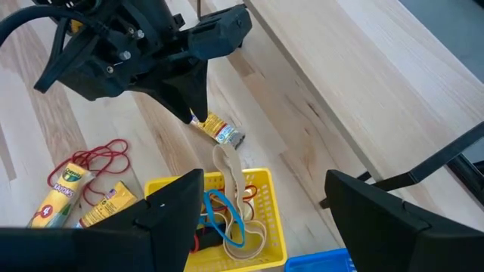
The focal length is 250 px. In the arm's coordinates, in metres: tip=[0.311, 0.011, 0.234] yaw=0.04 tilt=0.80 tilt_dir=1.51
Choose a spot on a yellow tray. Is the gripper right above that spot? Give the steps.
Yellow tray: pixel (210, 260)
Going straight down, the gripper lands at: (232, 224)
Error right in the image ≈ -0.025 m
Error up in the image ≈ -0.041 m
Image right, in the arm's axes = (cos(yaw), sin(yaw)) = (cos(0.04), sin(0.04)) = (0.999, 0.040)
Image up, in the arm's axes = (-sin(yaw), cos(yaw)) = (-0.040, 0.999)
Move = error right × image right + error up × image up = -0.025 × (0.999, 0.040) + (-0.041) × (-0.040, 0.999) = (-0.023, -0.042) m
Target = tip + move = (0.311, 0.011) + (-0.023, -0.042) = (0.288, -0.031) m
Distance to move = √((-0.023)² + (-0.042)²) = 0.048 m
Lined up (within 0.02 m)? 0.048 ≥ 0.02, so no
